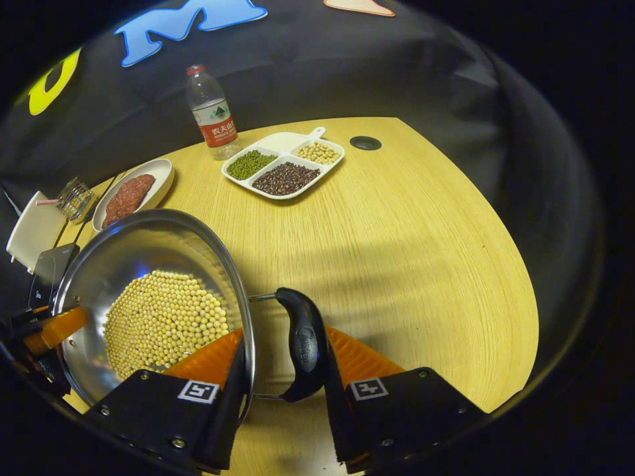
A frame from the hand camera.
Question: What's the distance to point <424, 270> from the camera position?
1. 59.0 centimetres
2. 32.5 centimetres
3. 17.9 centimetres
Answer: 3

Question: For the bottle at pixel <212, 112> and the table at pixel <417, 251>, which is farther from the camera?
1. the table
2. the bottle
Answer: 2

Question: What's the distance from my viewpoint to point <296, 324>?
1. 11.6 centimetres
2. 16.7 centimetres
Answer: 1

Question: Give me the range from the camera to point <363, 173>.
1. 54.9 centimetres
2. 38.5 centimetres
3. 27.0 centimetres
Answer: 3

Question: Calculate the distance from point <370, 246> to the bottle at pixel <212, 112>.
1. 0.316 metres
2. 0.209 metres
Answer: 1

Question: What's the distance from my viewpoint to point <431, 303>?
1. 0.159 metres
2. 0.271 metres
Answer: 1

